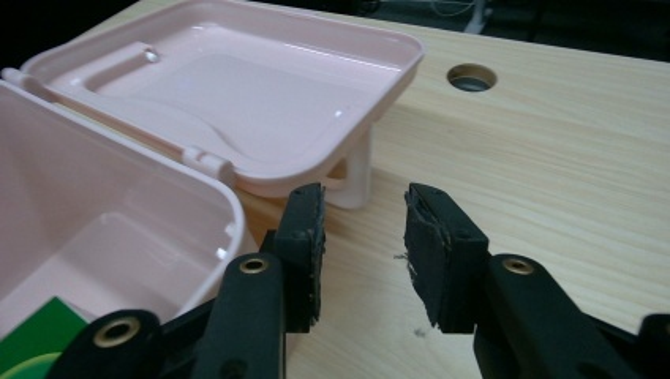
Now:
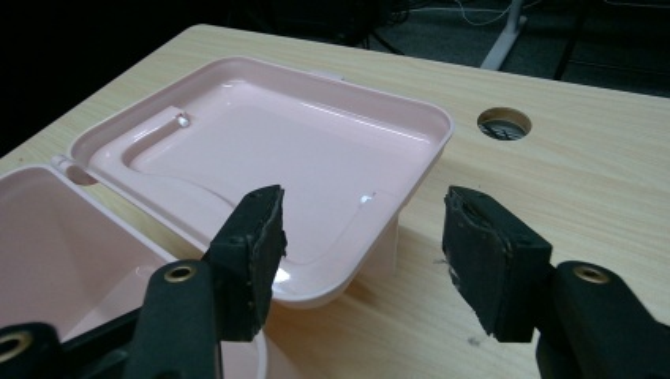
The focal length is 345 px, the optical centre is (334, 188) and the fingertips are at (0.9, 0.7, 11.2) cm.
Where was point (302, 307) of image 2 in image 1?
[269, 192]
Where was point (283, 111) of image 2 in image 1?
[257, 50]
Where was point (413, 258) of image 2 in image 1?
[385, 194]
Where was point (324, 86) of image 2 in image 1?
[298, 22]
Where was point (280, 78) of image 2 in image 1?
[253, 18]
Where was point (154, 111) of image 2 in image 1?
[119, 44]
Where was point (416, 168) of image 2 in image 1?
[387, 85]
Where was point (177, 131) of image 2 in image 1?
[146, 66]
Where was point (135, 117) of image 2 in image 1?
[98, 48]
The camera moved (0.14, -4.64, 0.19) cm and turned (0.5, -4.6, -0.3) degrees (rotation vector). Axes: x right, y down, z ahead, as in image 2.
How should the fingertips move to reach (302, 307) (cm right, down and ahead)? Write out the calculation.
Match in image 1: (269, 192)
Lens distortion: small
Corrected for the turn = (269, 192) rotated by (-0.5, 4.6, 0.3) degrees = (297, 195)
Disparity in y = 195 − 307 = -112 px
Pixels from centre = 195 − 188 = 7 px
Depth = (focal length × move down − pixels from centre × move ahead) / disparity = (345 × (-4.64) − 7 × 0.19) / (-112) = (-1600.8 − 1.33) / (-112) = -1602.13 / (-112) = 14.3 cm
Right of the camera = (x − centre x) × depth / focal length = (302 − 334) × 14.3 / 345 = -1.3 cm
Down from the camera = (y − centre y) × depth / focal length = (307 − 188) × 14.3 / 345 = 4.9 cm
From the fingertips = (right, down, depth) − fingertips = (-1.3, 4.9, 14.3) − (0.9, 0.7, 11.2) = (-2.2, 4.2, 3.1) cm
Between the fingers? no
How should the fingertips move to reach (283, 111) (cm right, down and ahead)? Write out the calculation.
Match in image 1: (257, 50)
Lens distortion: small
Corrected for the turn = (257, 50) rotated by (-0.5, 4.6, 0.3) degrees = (287, 55)
Disparity in y = 55 − 111 = -56 px
Pixels from centre = 55 − 188 = -133 px
Depth = (focal length × move down − pixels from centre × move ahead) / disparity = (345 × (-4.64) − (-133) × 0.19) / (-56) = (-1600.8 − (-25.27)) / (-56) = -1575.53 / (-56) = 28.1 cm
Right of the camera = (x − centre x) × depth / focal length = (283 − 334) × 28.1 / 345 = -4.2 cm
Down from the camera = (y − centre y) × depth / focal length = (111 − 188) × 28.1 / 345 = -6.3 cm
From the fingertips = (right, down, depth) − fingertips = (-4.2, -6.3, 28.1) − (0.9, 0.7, 11.2) = (-5.1, -7.0, 16.9) cm
Between the fingers? no
